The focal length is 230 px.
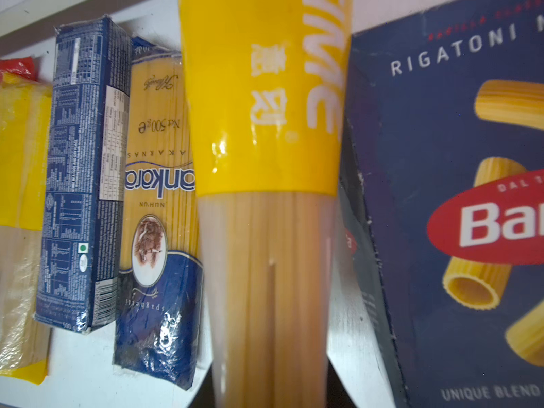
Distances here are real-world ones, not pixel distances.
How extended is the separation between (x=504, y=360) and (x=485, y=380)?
11 mm

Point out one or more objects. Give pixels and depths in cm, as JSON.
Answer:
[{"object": "yellow spaghetti packet", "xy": [264, 106], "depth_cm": 5.4}, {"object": "rigatoni box", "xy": [483, 212], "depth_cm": 10.4}]

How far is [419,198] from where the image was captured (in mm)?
109

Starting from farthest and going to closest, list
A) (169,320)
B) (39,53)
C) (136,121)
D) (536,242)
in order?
(39,53)
(136,121)
(169,320)
(536,242)

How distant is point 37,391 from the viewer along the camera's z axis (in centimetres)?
24.7

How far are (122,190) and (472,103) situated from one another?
0.868 ft

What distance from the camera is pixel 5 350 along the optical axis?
0.718 ft

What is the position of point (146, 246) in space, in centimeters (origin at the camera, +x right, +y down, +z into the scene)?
(-10.8, 3.4, 19.3)

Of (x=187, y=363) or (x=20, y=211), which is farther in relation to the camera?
(x=20, y=211)

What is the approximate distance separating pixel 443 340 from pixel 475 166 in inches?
2.94

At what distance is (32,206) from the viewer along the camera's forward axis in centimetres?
22.8

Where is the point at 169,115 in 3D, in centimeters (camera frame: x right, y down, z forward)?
(-8.9, -7.2, 19.7)

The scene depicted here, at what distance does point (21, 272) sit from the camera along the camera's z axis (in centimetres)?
22.6

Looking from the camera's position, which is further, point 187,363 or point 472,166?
point 187,363

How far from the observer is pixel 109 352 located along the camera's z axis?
22.8cm

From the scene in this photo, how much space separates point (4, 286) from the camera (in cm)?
22.4

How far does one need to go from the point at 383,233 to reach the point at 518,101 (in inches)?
3.14

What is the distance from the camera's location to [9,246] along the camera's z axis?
228mm
